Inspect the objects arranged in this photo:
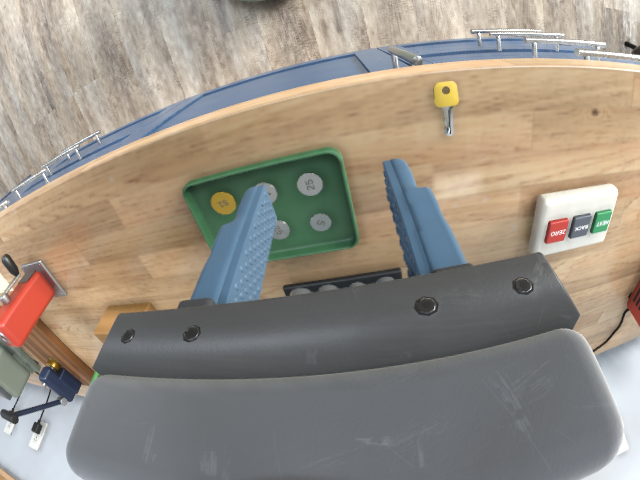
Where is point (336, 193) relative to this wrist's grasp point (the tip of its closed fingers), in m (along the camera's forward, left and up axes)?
(0.155, -0.012, 0.021)

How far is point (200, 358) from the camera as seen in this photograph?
0.06m

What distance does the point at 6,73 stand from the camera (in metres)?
0.91

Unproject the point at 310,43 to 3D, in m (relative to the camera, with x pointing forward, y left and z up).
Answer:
(0.973, 0.033, 0.677)

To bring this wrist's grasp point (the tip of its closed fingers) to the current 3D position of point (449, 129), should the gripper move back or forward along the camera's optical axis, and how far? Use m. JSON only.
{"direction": "forward", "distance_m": 0.111}

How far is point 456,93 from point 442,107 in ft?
0.06

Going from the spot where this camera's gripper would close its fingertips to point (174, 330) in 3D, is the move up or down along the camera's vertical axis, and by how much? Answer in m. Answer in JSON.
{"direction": "down", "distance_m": 0.045}

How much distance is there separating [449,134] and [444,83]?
48mm

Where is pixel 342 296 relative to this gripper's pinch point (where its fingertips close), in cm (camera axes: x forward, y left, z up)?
(-8.5, -0.1, -3.5)

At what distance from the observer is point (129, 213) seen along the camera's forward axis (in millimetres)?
329

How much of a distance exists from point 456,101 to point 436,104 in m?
0.02

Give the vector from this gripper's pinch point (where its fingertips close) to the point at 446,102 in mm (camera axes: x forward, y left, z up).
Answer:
(95, -105, 95)

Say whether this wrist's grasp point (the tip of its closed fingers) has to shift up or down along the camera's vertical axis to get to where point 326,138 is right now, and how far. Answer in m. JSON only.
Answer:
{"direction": "up", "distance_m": 0.066}

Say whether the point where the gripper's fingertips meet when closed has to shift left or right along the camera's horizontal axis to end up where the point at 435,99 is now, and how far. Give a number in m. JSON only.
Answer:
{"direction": "right", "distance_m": 0.095}

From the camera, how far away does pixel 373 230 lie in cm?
33.5

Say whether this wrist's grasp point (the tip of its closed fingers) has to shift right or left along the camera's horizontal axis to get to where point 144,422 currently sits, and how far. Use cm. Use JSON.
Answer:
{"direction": "left", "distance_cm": 3.7}

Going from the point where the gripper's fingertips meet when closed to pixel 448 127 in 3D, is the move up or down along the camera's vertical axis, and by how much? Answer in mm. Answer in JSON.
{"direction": "up", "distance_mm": 77}

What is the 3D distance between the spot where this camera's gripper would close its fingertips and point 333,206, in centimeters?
16.5

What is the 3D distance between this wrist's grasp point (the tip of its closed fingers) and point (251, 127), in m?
0.15

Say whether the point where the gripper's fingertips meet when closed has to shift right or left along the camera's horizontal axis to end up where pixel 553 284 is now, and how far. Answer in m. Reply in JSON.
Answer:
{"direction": "right", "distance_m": 0.044}
